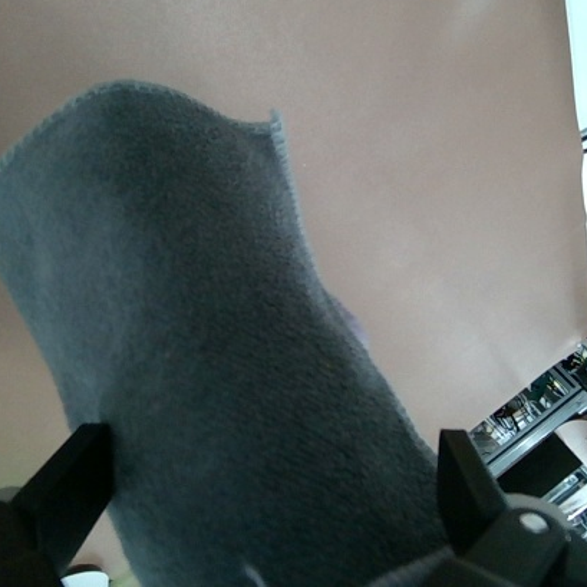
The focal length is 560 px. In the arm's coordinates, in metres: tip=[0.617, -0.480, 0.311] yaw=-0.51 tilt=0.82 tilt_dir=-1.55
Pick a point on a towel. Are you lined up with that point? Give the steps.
Towel: pixel (204, 371)
Spot straight below the gripper: (63, 58)
Error right in the picture ≈ -0.011 m (measured parallel to the ground, though from here the point appears right of the landing spot)
Error up in the picture ≈ 0.035 m (measured parallel to the ground, though from here the point appears below the landing spot)
Picture right, in the arm's axes = (cos(yaw), sin(yaw)) = (cos(-0.51), sin(-0.51)) = (0.873, -0.488)
Picture up, in the arm's axes = (-sin(yaw), cos(yaw)) = (0.488, 0.873)
Move = error right × picture right + error up × picture up = -0.011 × (0.873, -0.488) + 0.035 × (0.488, 0.873) = (0.007, 0.036) m
Goal = tip + move = (0.617, -0.480) + (0.007, 0.036) = (0.624, -0.444) m
Distance to move = √(0.007² + 0.036²) = 0.037 m
Lined up (within 0.02 m)? 0.037 ≥ 0.02, so no
